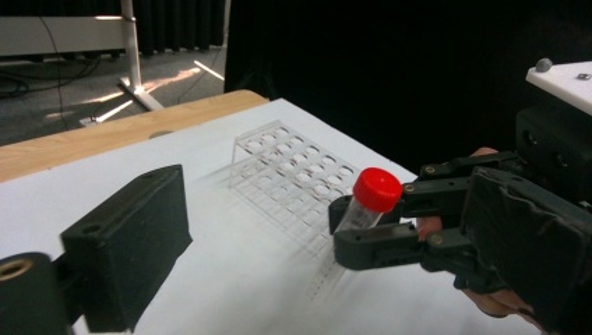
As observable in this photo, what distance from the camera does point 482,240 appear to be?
77 millimetres

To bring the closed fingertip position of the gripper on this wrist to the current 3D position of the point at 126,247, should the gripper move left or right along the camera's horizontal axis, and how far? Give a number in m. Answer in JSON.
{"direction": "left", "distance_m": 0.045}

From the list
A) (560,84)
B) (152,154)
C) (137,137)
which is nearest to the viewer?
(560,84)

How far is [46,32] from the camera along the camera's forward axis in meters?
1.29

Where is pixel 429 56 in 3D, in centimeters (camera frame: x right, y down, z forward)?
(39.4, -33.0, 89.2)

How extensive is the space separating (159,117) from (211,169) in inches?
6.97

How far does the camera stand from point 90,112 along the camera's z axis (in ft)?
4.77

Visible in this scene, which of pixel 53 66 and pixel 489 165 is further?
pixel 53 66

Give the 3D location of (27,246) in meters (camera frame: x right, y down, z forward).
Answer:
(-0.236, 0.069, 0.264)

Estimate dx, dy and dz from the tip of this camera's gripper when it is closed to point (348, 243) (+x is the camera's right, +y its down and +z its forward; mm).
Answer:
(15, 28, 30)

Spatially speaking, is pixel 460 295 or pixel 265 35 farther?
pixel 265 35

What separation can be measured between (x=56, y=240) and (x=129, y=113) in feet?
4.67

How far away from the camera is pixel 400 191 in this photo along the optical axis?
14.0cm

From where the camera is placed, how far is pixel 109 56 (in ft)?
6.43

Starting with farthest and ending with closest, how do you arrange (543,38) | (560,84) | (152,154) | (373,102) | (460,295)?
(373,102) → (543,38) → (152,154) → (460,295) → (560,84)

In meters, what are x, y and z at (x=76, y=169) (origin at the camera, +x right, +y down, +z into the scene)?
(-0.253, 0.002, 0.346)

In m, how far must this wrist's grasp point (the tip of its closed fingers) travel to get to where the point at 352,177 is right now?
0.22

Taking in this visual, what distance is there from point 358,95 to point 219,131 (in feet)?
2.54

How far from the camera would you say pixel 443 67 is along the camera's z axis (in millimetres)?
872

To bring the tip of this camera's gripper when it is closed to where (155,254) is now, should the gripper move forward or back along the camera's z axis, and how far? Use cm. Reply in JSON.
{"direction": "back", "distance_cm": 3.9}

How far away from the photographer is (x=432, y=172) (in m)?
0.18

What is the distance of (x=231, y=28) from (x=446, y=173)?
1.42m

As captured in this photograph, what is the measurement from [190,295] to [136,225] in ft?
0.74

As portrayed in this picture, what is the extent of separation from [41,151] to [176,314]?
0.30m

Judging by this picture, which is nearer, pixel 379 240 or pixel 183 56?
pixel 379 240

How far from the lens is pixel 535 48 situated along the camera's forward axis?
2.345ft

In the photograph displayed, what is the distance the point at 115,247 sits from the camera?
6.0cm
